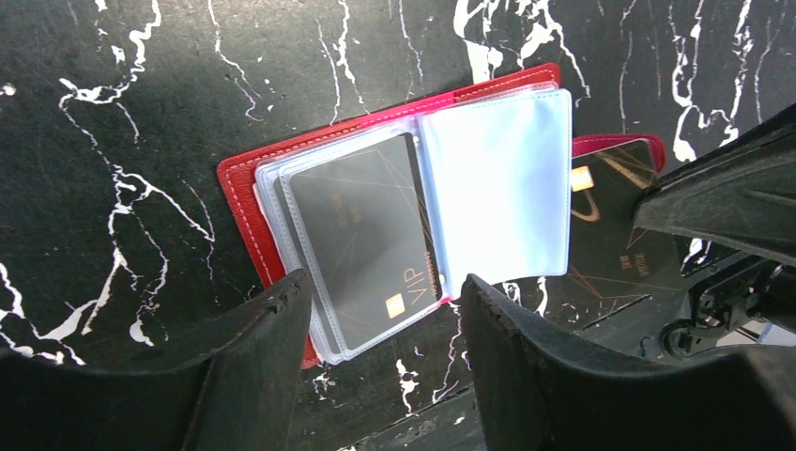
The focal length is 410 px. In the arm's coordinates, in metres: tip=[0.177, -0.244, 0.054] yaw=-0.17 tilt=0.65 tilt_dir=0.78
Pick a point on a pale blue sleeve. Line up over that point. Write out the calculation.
Pale blue sleeve: pixel (497, 188)
Spot straight below the gripper: (361, 253)
Offset right in the image ≈ 0.070 m
Offset up in the image ≈ 0.020 m
Image right, in the arm's axes = (cos(yaw), sin(yaw)) = (cos(-0.17), sin(-0.17)) = (0.986, -0.169)
Image up, in the arm's axes = (-sin(yaw), cos(yaw)) = (0.169, 0.986)
Move = offset right × image right + offset up × image up = 0.070 × (0.986, -0.169) + 0.020 × (0.169, 0.986) = (0.072, 0.008) m
Goal = tip + move = (0.177, -0.244) + (0.072, 0.008) = (0.249, -0.236) m
Length of the move = √(0.072² + 0.008²) = 0.072 m
Lined up before moving (within 0.02 m)? 0.072 ≥ 0.02, so no
